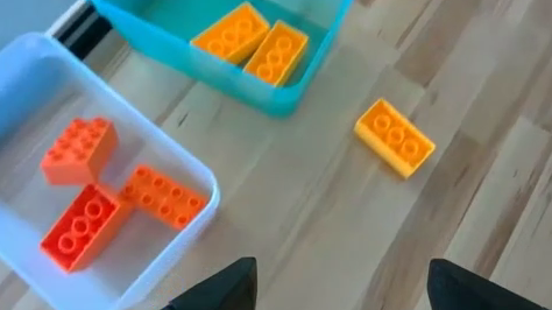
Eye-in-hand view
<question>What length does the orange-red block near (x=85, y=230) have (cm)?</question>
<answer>6.5</answer>
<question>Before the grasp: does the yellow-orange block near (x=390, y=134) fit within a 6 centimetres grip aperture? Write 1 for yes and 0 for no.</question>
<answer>1</answer>
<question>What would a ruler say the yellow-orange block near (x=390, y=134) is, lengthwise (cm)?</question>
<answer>6.7</answer>
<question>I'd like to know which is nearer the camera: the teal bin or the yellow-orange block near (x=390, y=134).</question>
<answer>teal bin</answer>
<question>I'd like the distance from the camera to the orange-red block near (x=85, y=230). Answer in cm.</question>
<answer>28.2</answer>
